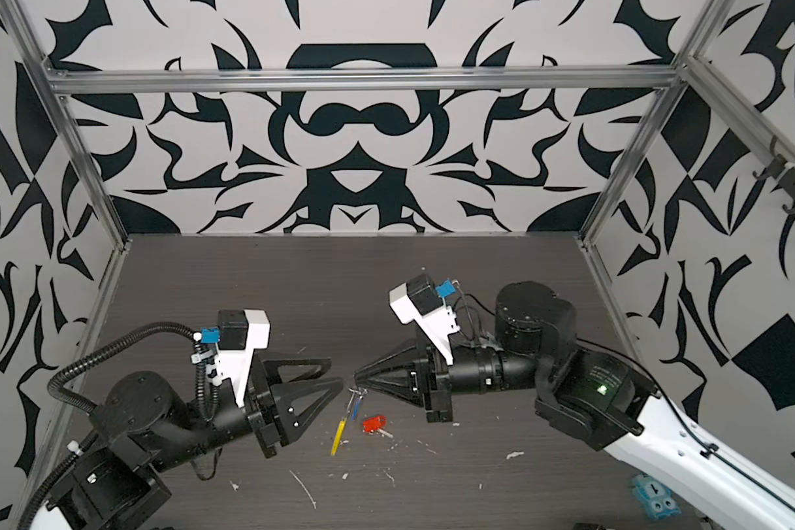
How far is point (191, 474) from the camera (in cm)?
53.7
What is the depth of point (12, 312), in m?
0.876
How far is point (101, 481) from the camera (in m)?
0.462
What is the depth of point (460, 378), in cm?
51.5
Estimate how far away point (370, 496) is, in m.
0.854
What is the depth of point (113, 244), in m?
1.257
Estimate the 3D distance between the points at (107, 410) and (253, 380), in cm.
13.8
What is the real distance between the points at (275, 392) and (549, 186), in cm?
95.9
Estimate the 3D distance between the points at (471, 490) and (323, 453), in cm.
26.6
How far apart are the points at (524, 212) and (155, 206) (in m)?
0.907
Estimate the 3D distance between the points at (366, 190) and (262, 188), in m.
0.242
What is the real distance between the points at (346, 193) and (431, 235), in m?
0.257
